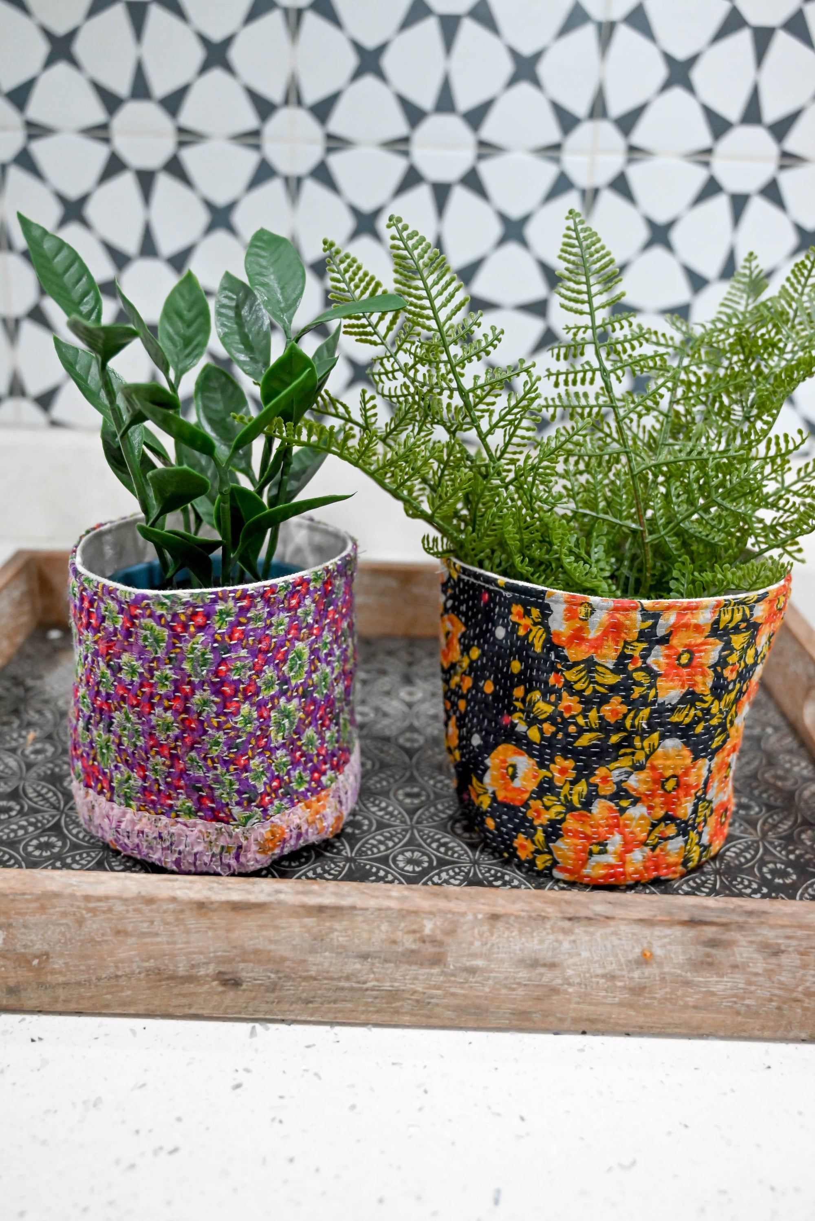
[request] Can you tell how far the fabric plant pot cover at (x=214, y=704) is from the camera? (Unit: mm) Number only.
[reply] 591
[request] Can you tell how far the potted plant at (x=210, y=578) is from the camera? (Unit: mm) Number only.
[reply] 613
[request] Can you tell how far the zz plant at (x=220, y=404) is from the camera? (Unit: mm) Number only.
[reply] 648
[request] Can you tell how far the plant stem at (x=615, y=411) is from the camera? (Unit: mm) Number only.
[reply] 577
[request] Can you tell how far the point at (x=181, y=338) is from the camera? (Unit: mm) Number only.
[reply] 596
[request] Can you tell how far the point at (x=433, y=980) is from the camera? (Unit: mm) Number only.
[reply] 578
